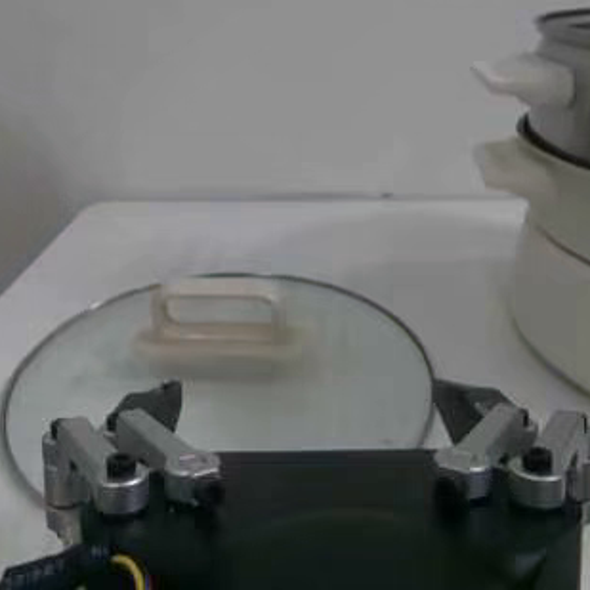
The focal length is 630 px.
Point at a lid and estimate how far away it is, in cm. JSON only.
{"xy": [298, 363], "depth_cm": 43.6}
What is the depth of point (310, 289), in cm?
53.4
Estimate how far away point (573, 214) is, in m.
0.367
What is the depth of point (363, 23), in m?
0.664
